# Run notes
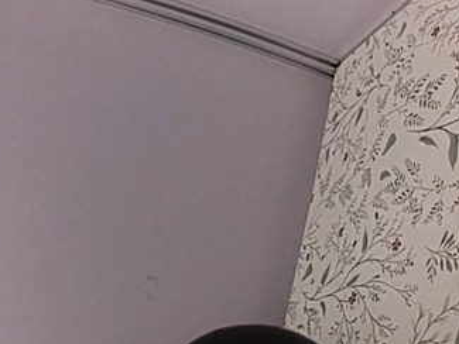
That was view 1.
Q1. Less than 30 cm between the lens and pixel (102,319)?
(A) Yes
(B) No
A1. B

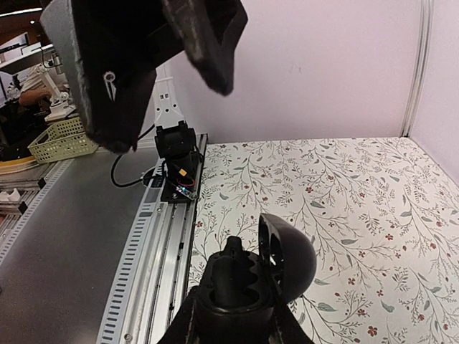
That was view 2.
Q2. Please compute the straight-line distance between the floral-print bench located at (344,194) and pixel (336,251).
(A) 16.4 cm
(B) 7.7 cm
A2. A

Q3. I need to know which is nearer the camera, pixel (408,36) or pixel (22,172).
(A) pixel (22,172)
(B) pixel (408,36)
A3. B

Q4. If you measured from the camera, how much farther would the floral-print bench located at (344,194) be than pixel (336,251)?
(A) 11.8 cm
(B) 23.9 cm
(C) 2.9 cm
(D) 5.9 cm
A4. A

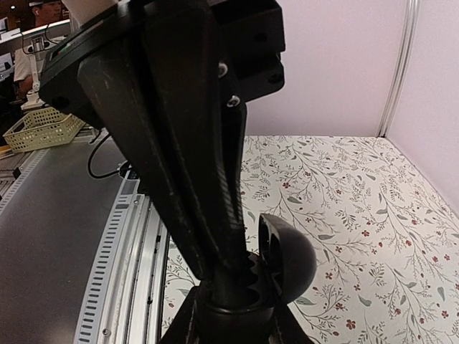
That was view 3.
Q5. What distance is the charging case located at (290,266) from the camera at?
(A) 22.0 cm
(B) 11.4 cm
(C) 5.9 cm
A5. C

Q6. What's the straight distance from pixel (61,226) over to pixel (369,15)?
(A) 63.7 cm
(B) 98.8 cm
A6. B

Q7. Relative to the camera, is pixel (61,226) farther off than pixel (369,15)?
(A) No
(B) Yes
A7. A

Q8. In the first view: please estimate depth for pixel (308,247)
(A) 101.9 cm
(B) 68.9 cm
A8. B

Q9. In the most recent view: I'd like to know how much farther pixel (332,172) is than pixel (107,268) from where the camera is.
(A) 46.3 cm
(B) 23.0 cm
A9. B

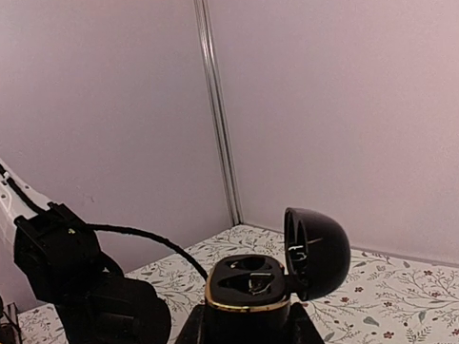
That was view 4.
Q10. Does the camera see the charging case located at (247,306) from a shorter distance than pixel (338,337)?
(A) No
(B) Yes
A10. B

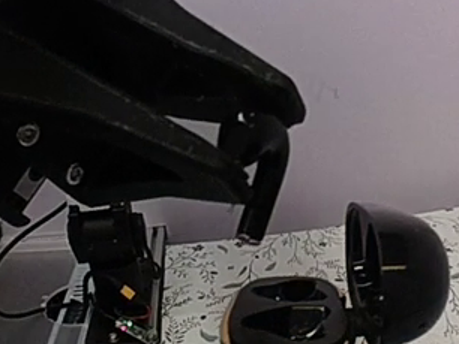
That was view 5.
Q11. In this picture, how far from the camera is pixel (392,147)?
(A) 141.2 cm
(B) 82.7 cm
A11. B

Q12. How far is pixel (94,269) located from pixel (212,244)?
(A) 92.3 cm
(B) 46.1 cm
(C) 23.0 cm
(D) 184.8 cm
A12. C

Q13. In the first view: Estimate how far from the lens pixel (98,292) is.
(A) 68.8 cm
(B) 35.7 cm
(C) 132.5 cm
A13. A

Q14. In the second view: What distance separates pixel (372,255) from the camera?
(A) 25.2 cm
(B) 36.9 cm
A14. B

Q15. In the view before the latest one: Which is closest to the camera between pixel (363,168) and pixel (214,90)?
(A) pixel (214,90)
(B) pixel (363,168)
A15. B

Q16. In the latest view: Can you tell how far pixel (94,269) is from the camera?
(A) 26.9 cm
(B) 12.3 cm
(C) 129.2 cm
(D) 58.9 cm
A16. D

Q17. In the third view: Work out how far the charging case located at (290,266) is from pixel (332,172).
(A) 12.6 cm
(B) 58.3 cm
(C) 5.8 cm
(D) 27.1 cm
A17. B

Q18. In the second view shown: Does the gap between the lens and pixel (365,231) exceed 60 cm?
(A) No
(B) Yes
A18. A

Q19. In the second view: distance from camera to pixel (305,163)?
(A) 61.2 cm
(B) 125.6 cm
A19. A

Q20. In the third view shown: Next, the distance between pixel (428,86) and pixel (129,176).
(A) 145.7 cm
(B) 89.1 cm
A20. B

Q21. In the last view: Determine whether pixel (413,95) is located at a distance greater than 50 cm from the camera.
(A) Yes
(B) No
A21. A

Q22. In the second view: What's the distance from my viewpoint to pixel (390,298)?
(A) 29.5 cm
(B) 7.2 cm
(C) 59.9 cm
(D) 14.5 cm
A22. A

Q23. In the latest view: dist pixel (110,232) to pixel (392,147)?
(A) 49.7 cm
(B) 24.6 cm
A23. A

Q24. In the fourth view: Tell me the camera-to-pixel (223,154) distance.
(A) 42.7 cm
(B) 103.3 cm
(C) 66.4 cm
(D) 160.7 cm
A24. B

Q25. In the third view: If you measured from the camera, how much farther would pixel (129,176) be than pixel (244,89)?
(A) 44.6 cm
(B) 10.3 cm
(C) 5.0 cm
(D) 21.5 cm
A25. A

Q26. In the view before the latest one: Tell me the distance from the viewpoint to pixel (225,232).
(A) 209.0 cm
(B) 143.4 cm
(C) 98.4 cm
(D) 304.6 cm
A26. C

